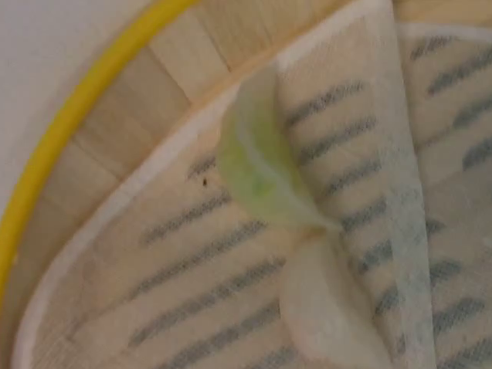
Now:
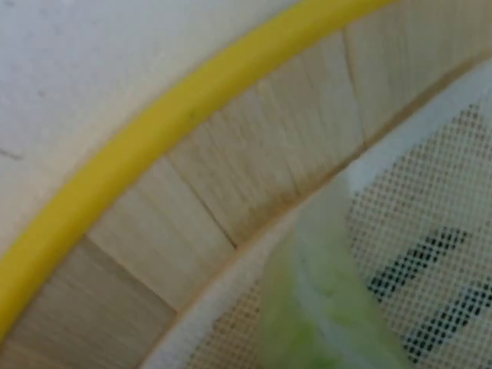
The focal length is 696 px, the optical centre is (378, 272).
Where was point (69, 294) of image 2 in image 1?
[138, 78]
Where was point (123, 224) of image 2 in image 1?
[169, 46]
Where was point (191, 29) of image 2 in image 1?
out of view
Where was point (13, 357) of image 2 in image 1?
[108, 105]
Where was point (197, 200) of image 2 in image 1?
[210, 40]
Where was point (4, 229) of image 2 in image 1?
[110, 38]
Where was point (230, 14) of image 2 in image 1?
out of view
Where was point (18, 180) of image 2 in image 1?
[120, 13]
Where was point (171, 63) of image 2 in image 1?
out of view
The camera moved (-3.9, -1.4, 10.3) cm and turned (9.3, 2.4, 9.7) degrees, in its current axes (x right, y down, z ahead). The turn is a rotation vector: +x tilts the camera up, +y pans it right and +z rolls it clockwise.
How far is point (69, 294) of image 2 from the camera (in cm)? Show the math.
Same point in image 1: (138, 78)
Lens distortion: small
With the camera's turn undone = (138, 78) rotated by (-9.3, -2.4, -9.7) degrees = (92, 237)
Disparity in y = 237 - 294 = -57 px
Pixels from centre = 237 - 272 = -35 px
Depth = (focal length × move down - pixels from centre × move ahead) / disparity = (696 × (-1.4) - (-35) × 10.3) / (-57) = (-974.4 - (-360.5)) / (-57) = -613.9 / (-57) = 10.8 cm
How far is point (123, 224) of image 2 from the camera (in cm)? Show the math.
Same point in image 1: (169, 46)
Lens distortion: small
With the camera's turn undone = (169, 46) rotated by (-9.3, -2.4, -9.7) degrees = (119, 202)
Disparity in y = 202 - 224 = -22 px
Pixels from centre = 202 - 272 = -70 px
Depth = (focal length × move down - pixels from centre × move ahead) / disparity = (696 × (-1.4) - (-70) × 10.3) / (-22) = (-974.4 - (-721)) / (-22) = -253.4 / (-22) = 11.5 cm
